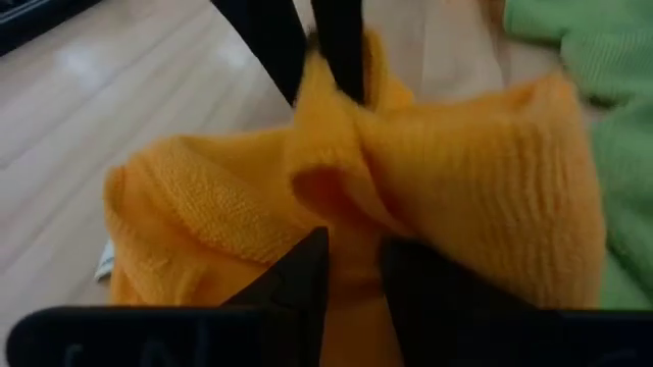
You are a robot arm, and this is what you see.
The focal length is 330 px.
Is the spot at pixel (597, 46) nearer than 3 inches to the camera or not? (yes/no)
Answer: no
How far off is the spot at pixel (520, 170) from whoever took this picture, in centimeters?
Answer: 5.9 centimeters
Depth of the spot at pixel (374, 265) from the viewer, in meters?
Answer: 0.101 meters
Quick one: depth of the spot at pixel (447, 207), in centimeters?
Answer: 6.9 centimeters
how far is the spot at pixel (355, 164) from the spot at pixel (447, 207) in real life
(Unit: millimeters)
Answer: 23 millimeters
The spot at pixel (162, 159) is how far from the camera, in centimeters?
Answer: 10.9 centimeters
